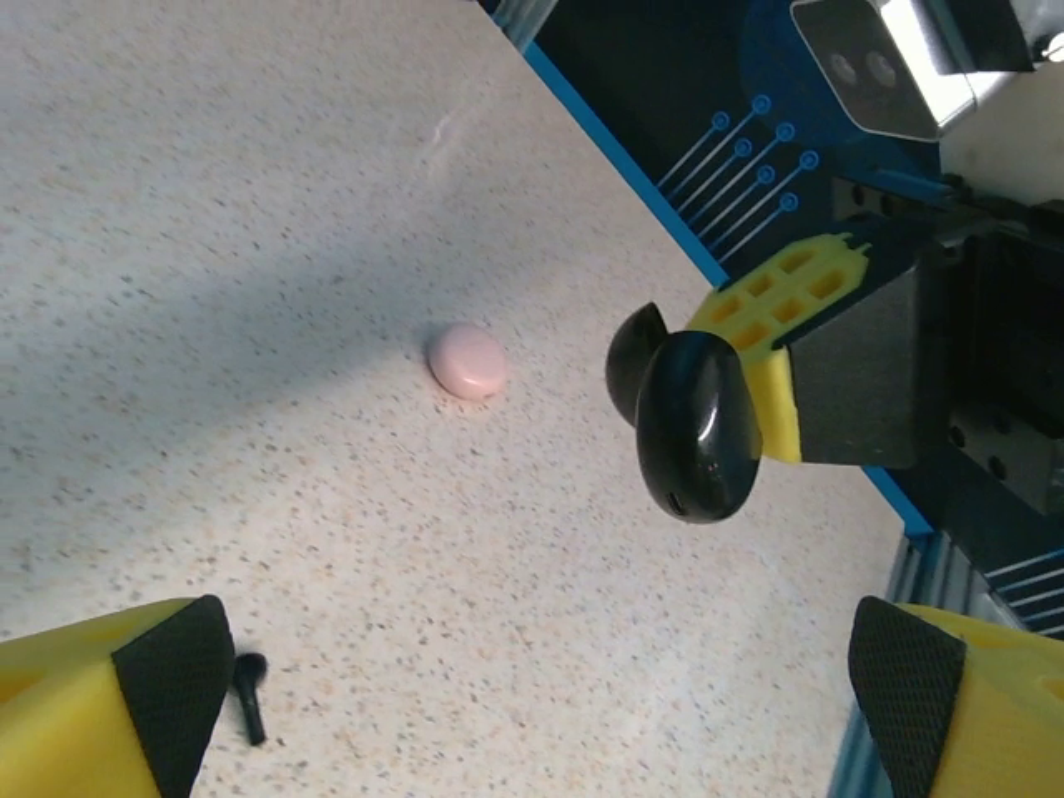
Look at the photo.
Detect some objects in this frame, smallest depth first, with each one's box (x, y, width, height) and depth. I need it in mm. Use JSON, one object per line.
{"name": "black screw", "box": [233, 653, 35, 93], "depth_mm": 240}
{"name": "pink round object", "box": [429, 323, 78, 78], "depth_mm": 376}

